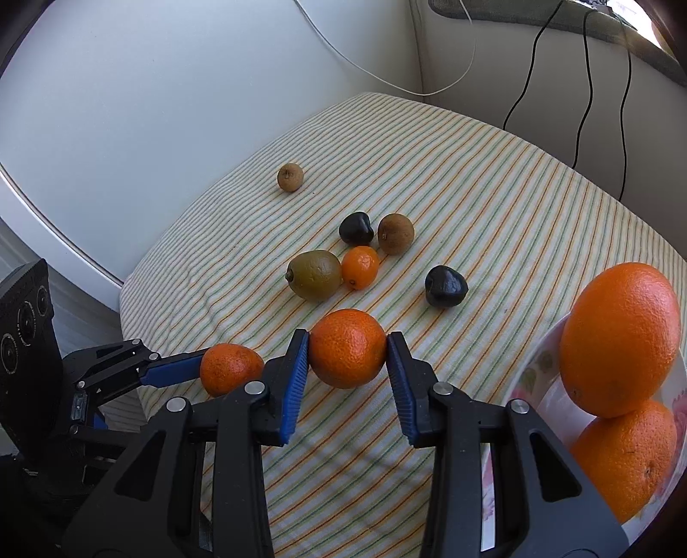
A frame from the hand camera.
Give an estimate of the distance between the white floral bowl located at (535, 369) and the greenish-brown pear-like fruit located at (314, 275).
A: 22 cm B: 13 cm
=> B
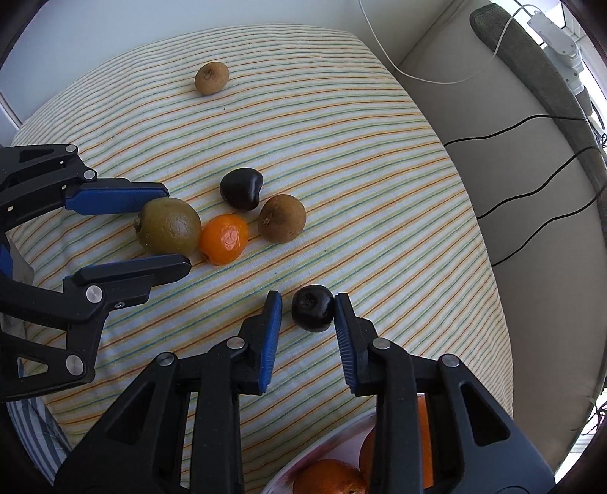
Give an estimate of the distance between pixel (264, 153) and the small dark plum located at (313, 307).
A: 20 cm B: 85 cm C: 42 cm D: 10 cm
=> D
